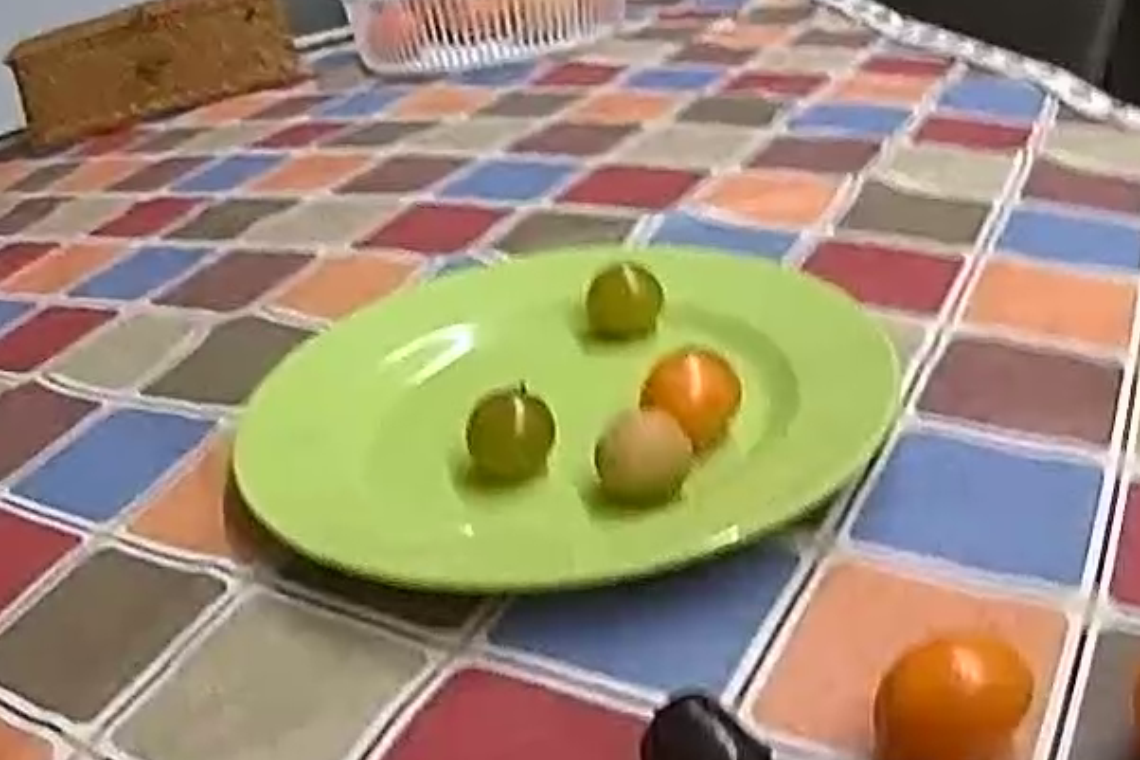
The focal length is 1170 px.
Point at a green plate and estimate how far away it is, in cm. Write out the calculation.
Position in the image: (358, 480)
Endpoints: (234, 460), (899, 377)
Size in pixels = √((899 - 234)² + (460 - 377)²) = 670 px
Actual size ≈ 21.7 cm
Distance = focal length · actual size / size in pixels = 1170 · 21.7 / 670 = 37.9 cm
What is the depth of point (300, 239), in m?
0.595
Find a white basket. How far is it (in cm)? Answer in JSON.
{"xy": [506, 0], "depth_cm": 88.3}
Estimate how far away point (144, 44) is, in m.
0.908
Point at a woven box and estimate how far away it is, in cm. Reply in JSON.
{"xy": [201, 44], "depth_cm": 92.5}
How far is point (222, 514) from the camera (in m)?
0.382
